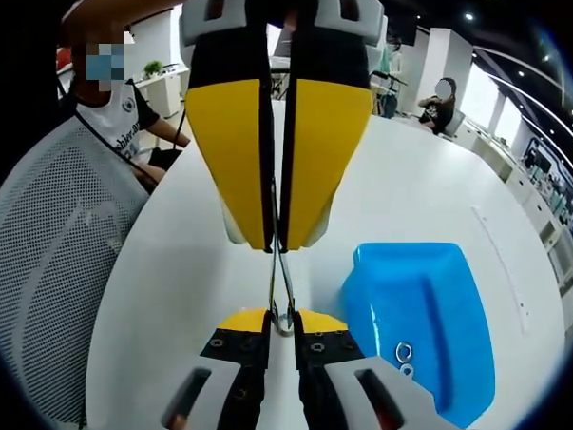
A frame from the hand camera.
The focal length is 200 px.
1. What's farther from the viewpoint: pixel [423, 140] or pixel [424, 317]?
[A] pixel [423, 140] [B] pixel [424, 317]
A
2. What depth does the camera see pixel [303, 296] at?
[A] 16 centimetres [B] 7 centimetres [C] 3 centimetres [D] 33 centimetres
A
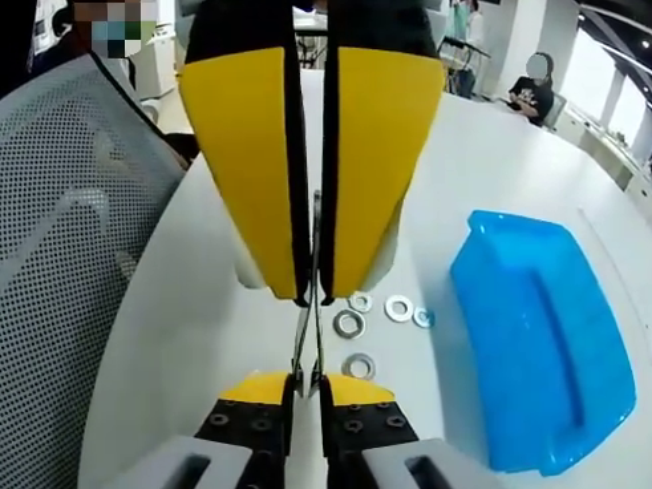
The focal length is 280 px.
3. What's farther from the viewpoint: pixel [499, 43] or pixel [408, 362]?
[A] pixel [499, 43] [B] pixel [408, 362]
A
4. What depth does the camera see pixel [412, 387] at?
[A] 10 centimetres [B] 14 centimetres
B
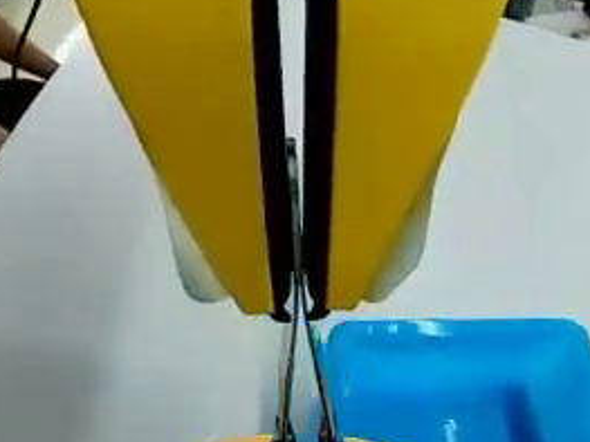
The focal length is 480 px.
5. What's farther from the viewpoint: pixel [342, 384] or pixel [79, 218]?
[A] pixel [342, 384] [B] pixel [79, 218]
B
6. What depth does the camera see pixel [416, 301] at?
[A] 25 centimetres [B] 5 centimetres [C] 12 centimetres
A
